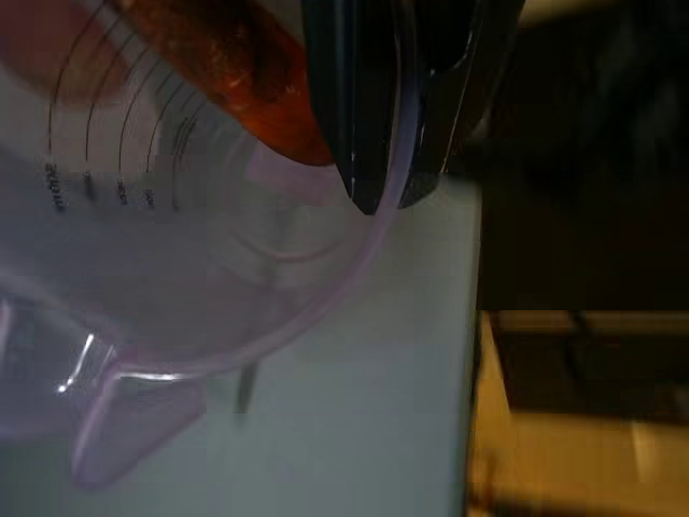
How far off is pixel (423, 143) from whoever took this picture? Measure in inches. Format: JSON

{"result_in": 2.9}

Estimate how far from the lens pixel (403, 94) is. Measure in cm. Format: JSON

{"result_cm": 6.9}

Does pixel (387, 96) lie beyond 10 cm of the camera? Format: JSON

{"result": false}

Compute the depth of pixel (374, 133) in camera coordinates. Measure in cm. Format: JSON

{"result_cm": 7.3}

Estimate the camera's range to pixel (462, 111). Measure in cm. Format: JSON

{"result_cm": 6.8}

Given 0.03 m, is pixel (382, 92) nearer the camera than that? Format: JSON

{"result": false}

